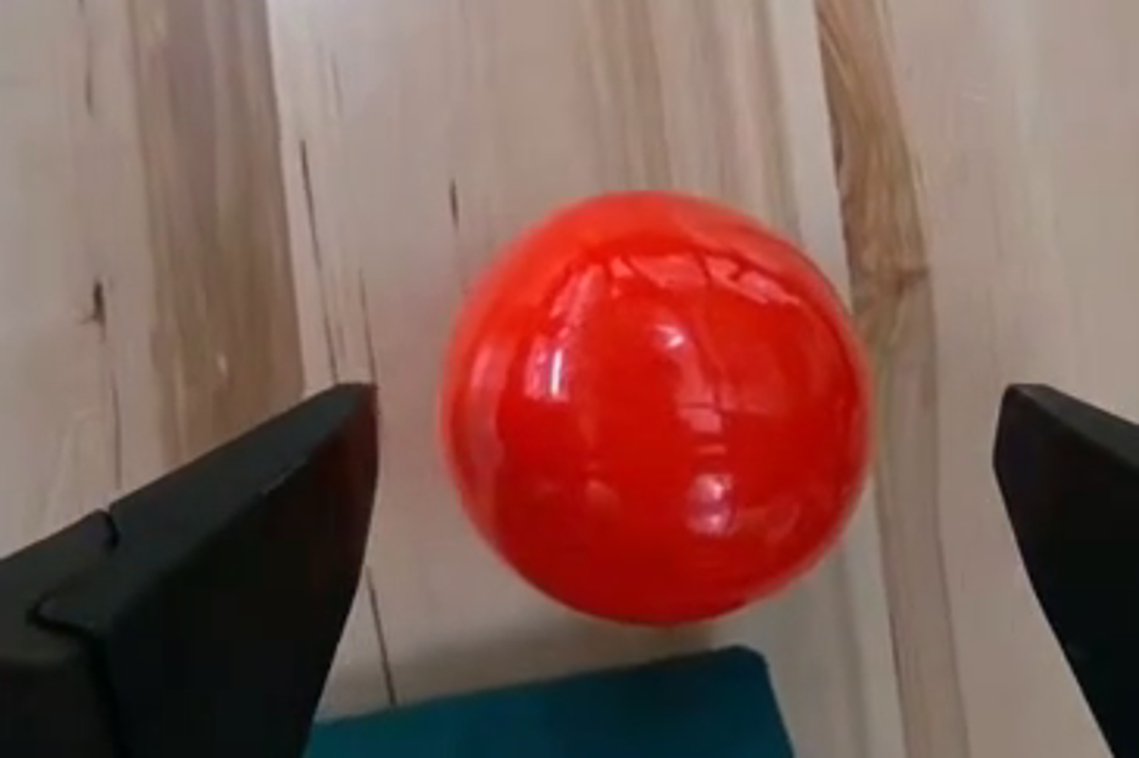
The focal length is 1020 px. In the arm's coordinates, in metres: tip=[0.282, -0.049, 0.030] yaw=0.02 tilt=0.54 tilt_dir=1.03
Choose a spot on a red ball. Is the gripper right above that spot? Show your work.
Red ball: pixel (653, 450)
Going straight down, the gripper lands at: (665, 430)
Offset right in the image ≈ -0.001 m
Offset up in the image ≈ -0.002 m
Image right, in the arm's axes = (cos(yaw), sin(yaw)) = (cos(0.02), sin(0.02)) = (1.000, 0.020)
Image up, in the arm's axes = (-sin(yaw), cos(yaw)) = (-0.020, 1.000)
Move = offset right × image right + offset up × image up = -0.001 × (1.000, 0.020) + (-0.002) × (-0.020, 1.000) = (-0.001, -0.002) m
Goal = tip + move = (0.282, -0.049) + (-0.001, -0.002) = (0.281, -0.051) m
Distance to move = √((-0.001)² + (-0.002)²) = 0.002 m
Lined up (within 0.02 m)? 0.002 < 0.02, so yes
